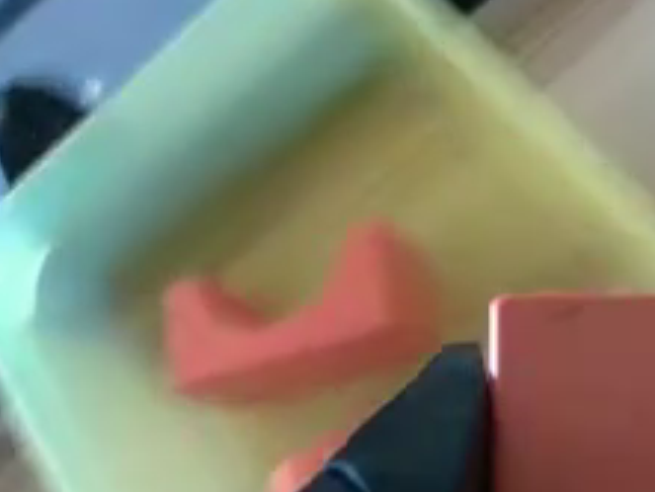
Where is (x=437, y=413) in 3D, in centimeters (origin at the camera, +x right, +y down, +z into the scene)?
(1.0, 1.5, 8.7)

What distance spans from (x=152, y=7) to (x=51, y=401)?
55.88 inches

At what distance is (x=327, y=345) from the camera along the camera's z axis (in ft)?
0.786

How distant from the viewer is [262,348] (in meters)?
0.247

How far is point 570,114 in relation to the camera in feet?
0.845

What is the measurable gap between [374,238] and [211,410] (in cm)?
7.5

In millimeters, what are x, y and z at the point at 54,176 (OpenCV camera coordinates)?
(-64, -17, 253)

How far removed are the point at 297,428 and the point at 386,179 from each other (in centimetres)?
7.3

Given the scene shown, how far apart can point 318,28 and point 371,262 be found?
66 millimetres

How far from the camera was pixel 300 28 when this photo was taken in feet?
0.840

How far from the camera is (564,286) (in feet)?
0.793

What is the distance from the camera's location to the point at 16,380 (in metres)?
0.249

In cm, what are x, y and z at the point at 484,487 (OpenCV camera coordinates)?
(1.5, 2.3, 9.0)

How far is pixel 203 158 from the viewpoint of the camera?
276 millimetres

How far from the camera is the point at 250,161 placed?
11.26 inches

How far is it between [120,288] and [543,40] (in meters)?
0.140

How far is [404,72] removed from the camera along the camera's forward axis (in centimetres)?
27.8
